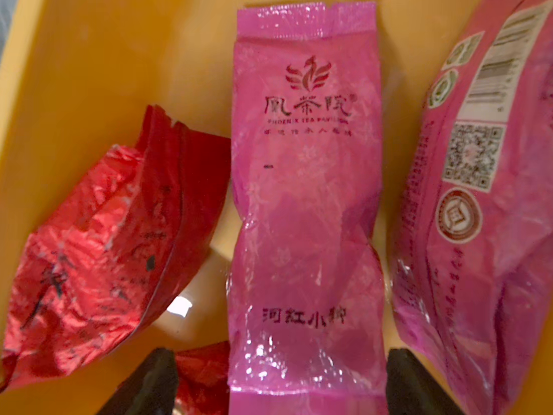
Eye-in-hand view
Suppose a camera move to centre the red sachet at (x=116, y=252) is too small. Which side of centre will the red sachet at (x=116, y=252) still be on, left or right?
left
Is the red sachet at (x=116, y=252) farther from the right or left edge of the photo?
right
